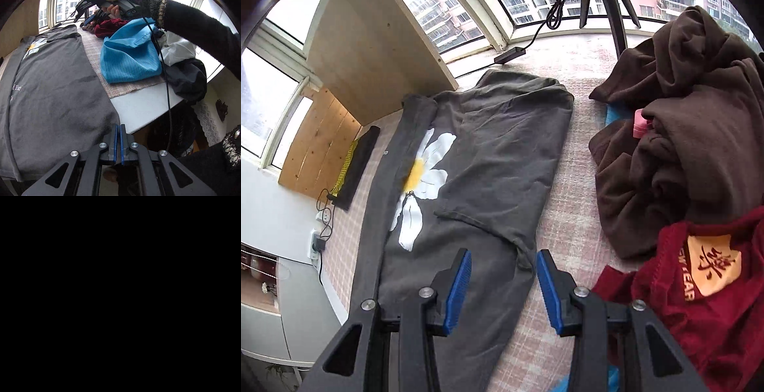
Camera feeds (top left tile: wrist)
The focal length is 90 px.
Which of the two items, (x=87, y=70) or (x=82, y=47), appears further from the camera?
(x=82, y=47)

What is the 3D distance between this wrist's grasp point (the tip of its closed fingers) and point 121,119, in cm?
3.5

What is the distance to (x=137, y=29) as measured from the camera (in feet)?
0.713

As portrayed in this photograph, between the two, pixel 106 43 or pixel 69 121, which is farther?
pixel 106 43

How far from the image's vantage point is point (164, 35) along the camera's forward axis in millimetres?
219

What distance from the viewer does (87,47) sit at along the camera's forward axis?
261 millimetres

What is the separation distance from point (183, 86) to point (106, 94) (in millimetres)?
204

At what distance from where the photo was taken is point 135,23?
7.92 inches

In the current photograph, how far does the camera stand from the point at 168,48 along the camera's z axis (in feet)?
0.717

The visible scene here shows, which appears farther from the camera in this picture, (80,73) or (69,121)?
(80,73)

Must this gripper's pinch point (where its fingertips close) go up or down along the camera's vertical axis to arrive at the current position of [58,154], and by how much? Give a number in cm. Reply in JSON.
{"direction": "down", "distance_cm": 4.4}

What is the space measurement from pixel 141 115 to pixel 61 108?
0.492 ft

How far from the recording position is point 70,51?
23.1 centimetres

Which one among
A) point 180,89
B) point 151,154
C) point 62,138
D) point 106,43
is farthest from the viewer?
point 180,89

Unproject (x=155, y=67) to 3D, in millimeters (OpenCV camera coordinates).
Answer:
(89, -84, 205)

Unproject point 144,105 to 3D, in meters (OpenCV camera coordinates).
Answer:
(0.052, 0.008, 0.190)

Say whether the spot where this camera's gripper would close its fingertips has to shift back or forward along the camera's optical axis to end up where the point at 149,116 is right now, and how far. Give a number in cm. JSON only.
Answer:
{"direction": "forward", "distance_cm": 4.9}

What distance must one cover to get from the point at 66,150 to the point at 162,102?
0.220 meters

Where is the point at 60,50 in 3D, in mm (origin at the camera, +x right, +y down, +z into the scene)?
(-193, -169, 228)

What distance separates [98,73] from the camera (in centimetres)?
20.8

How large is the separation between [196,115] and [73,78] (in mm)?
1010

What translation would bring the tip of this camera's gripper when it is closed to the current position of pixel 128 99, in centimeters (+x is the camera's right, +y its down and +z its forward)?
(1.9, -4.0, 5.9)

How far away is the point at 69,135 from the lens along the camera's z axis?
0.122 meters

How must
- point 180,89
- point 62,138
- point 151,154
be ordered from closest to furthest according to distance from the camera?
1. point 151,154
2. point 62,138
3. point 180,89

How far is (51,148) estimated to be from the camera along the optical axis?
102 mm

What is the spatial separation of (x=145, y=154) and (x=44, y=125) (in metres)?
0.160

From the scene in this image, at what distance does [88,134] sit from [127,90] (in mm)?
117
